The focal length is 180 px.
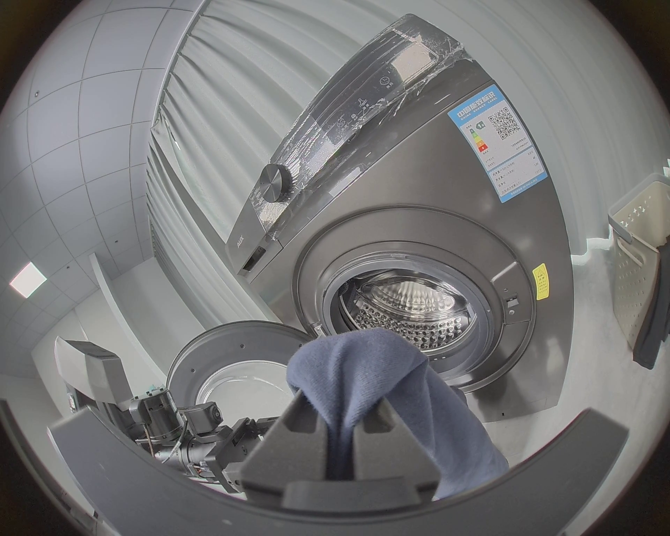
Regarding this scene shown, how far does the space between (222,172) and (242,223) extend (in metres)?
1.028

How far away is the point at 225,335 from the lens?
340mm

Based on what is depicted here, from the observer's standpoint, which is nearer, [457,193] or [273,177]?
[457,193]

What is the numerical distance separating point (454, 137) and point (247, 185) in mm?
1157

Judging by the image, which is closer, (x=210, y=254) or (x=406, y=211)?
(x=406, y=211)

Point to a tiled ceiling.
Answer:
(70, 105)

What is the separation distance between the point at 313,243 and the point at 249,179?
0.966 m

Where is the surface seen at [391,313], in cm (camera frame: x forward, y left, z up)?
(64.1, -20.3, -17.0)

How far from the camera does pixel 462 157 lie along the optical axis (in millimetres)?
147

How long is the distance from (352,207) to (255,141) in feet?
3.248

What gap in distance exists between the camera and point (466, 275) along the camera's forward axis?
213 millimetres

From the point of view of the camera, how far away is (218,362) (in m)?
0.322

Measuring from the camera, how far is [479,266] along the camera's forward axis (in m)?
0.199

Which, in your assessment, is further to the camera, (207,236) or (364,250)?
(207,236)

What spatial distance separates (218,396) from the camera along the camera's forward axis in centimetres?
30.3

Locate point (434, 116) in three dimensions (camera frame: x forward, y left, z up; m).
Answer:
(0.137, -0.101, 0.155)

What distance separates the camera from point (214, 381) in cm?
30.9

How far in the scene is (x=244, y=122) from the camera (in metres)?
0.800
